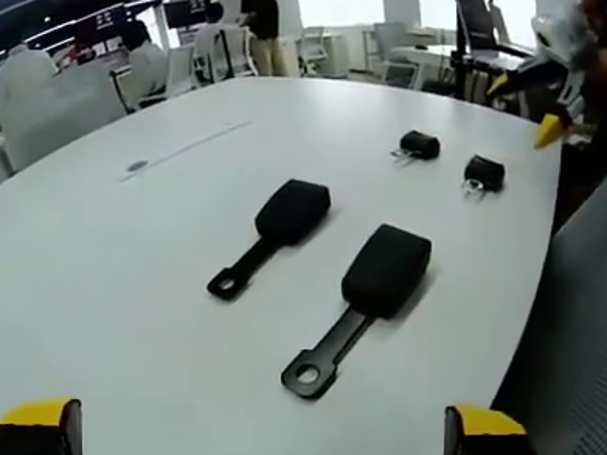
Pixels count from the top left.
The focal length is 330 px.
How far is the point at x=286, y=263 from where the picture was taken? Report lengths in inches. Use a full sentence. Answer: In camera coordinates, the point at x=286, y=263 has a depth of 11.6 in.
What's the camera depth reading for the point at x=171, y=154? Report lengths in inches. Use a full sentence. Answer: Seen from the camera, the point at x=171, y=154 lies at a depth of 22.0 in.
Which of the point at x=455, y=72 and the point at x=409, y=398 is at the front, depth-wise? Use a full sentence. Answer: Of the point at x=455, y=72 and the point at x=409, y=398, the camera is closer to the point at x=409, y=398.
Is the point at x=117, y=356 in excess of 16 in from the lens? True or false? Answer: false
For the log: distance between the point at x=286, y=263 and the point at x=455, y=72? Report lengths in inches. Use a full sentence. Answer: The Euclidean distance from the point at x=286, y=263 to the point at x=455, y=72 measures 36.1 in.
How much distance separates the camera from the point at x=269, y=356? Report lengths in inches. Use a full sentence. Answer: Along the camera's viewing axis, the point at x=269, y=356 is 8.5 in out.
